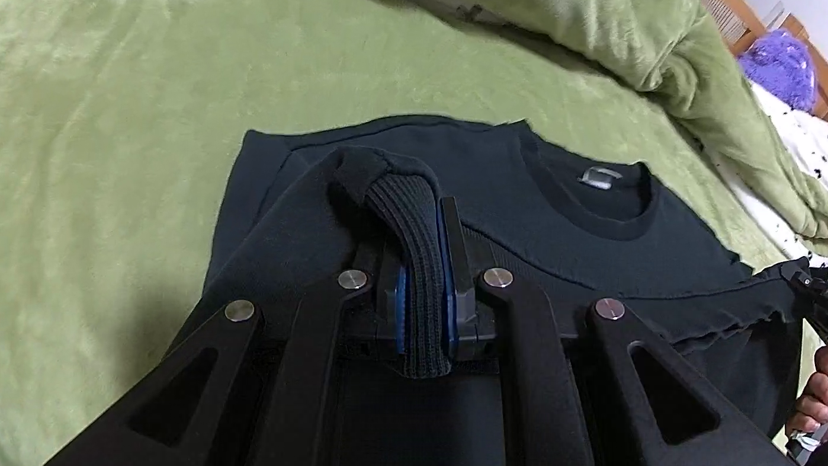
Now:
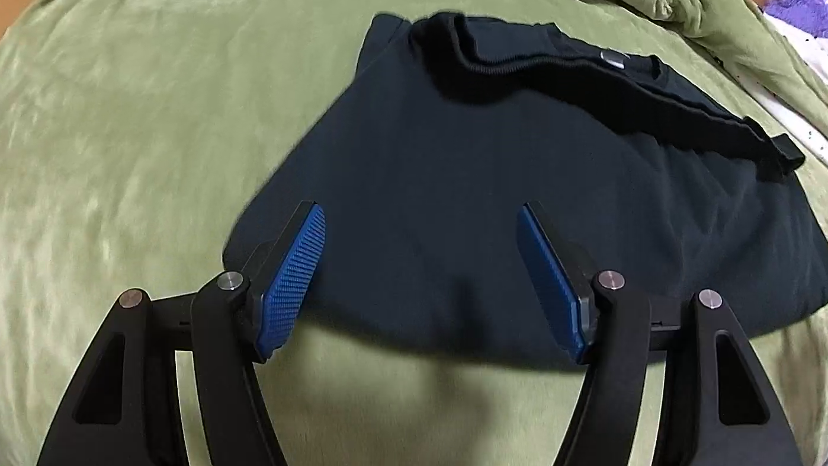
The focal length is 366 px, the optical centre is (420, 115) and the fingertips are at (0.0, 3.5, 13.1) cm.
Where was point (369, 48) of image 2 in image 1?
[235, 204]
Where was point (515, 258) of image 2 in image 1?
out of view
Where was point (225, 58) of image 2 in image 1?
[45, 177]
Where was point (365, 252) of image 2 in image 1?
out of view
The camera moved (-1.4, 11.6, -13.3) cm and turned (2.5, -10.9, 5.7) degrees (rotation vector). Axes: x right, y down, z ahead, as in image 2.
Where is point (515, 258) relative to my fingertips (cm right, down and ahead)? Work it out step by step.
Same point in image 1: out of view, so can't triangulate
Depth ≈ 18.8 cm
Right of the camera ≈ 5.3 cm
Down from the camera ≈ 8.0 cm
From the fingertips = (right, down, depth) - fingertips = (5.3, 8.0, 18.8) - (0.0, 3.5, 13.1) = (5.3, 4.5, 5.7) cm
Is that point where the fingertips would close? no
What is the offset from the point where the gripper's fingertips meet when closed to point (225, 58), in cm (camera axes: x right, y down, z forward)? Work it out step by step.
Same point in image 1: (45, 177)
Lens distortion: too large to triangulate
Depth ≈ 29.4 cm
Right of the camera ≈ -17.6 cm
Down from the camera ≈ -5.1 cm
From the fingertips = (right, down, depth) - fingertips = (-17.6, -5.1, 29.4) - (0.0, 3.5, 13.1) = (-17.6, -8.6, 16.3) cm
Is that point where the fingertips would close? no
